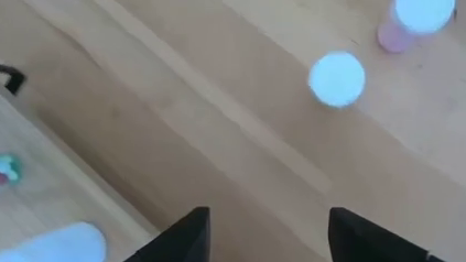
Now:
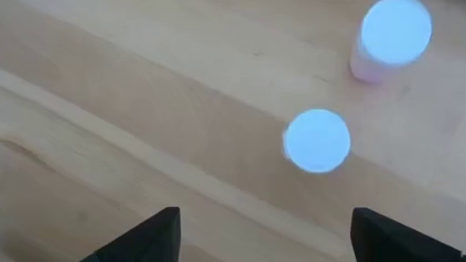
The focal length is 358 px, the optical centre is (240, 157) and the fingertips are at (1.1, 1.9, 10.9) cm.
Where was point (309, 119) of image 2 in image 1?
[334, 59]
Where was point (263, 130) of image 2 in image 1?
[288, 72]
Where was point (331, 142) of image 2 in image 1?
[347, 80]
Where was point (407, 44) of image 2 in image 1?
[431, 13]
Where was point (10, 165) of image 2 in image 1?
[61, 54]
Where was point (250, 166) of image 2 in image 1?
[271, 101]
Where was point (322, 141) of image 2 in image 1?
[341, 79]
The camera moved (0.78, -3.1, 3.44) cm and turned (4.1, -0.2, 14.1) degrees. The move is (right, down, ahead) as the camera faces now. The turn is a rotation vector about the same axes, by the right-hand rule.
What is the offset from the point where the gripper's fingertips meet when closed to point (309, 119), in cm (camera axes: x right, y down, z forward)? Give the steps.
In image 1: (334, 59)
Lens distortion: small
With the camera's turn undone = (334, 59) rotated by (-4.1, 0.2, -14.1) degrees = (310, 66)
Shift in y = 66 − 119 = -53 px
Pixels from centre = 66 − 157 = -91 px
Depth = (focal length × move down − pixels from centre × move ahead) / shift = (358 × (-3.1) − (-91) × 3.44) / (-53) = (-1109.8 − (-313.04)) / (-53) = -796.76 / (-53) = 15.0 cm
Right of the camera = (x − centre x) × depth / focal length = (309 − 240) × 15.0 / 358 = 2.9 cm
Down from the camera = (y − centre y) × depth / focal length = (119 − 157) × 15.0 / 358 = -1.6 cm
Offset = (right, down, depth) − fingertips = (2.9, -1.6, 15.0) − (1.1, 1.9, 10.9) = (1.8, -3.5, 4.1) cm
Between the fingers? no
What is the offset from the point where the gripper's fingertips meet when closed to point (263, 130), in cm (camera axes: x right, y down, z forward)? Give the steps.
In image 1: (288, 72)
Lens distortion: small
With the camera's turn undone = (288, 72) rotated by (-4.1, 0.2, -14.1) degrees = (270, 89)
Shift in y = 89 − 130 = -41 px
Pixels from centre = 89 − 157 = -68 px
Depth = (focal length × move down − pixels from centre × move ahead) / shift = (358 × (-3.1) − (-68) × 3.44) / (-41) = (-1109.8 − (-233.92)) / (-41) = -875.88 / (-41) = 21.4 cm
Right of the camera = (x − centre x) × depth / focal length = (263 − 240) × 21.4 / 358 = 1.4 cm
Down from the camera = (y − centre y) × depth / focal length = (130 − 157) × 21.4 / 358 = -1.6 cm
Offset = (right, down, depth) − fingertips = (1.4, -1.6, 21.4) − (1.1, 1.9, 10.9) = (0.3, -3.5, 10.5) cm
Between the fingers? no
